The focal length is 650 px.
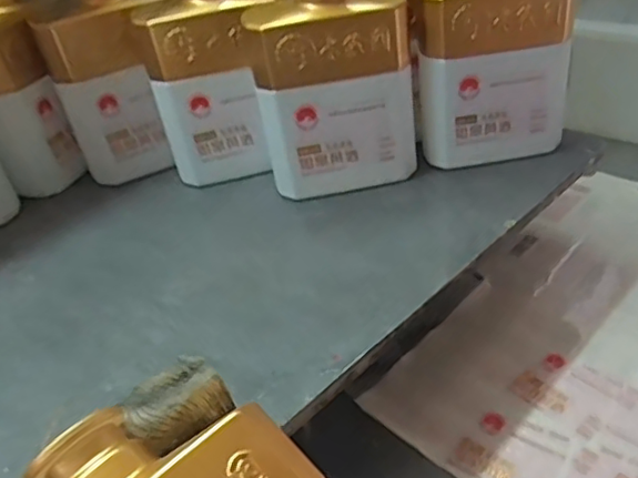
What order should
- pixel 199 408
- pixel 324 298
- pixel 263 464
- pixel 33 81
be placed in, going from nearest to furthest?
pixel 263 464 < pixel 199 408 < pixel 324 298 < pixel 33 81

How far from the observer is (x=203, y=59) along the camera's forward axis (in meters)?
0.50

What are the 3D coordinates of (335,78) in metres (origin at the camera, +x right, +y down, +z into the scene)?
(0.013, -0.112, 0.464)

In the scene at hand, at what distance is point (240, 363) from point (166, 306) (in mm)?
82

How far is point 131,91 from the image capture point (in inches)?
21.53

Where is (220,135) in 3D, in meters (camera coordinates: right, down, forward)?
(-0.077, -0.081, 0.533)

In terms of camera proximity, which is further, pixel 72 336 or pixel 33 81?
pixel 33 81

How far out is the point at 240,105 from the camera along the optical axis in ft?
1.70

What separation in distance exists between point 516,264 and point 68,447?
17.89 inches

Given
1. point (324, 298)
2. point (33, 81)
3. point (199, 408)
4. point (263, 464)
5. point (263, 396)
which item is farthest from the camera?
point (33, 81)

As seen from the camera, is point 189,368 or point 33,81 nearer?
point 189,368

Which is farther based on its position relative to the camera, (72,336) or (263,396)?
(72,336)

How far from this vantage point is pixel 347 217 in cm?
49.5

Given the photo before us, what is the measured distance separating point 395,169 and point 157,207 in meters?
0.19

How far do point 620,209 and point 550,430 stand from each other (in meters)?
0.29

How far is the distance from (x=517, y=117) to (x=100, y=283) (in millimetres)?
330

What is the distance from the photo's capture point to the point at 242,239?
19.06 inches

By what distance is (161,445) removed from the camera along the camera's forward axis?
25.9 cm

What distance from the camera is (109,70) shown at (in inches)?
20.87

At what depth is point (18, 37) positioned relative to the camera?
1.694 ft

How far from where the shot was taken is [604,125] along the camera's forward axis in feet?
2.44

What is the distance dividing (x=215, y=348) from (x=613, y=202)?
46.0 centimetres

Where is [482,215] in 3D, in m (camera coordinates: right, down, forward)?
(0.118, -0.017, 0.463)
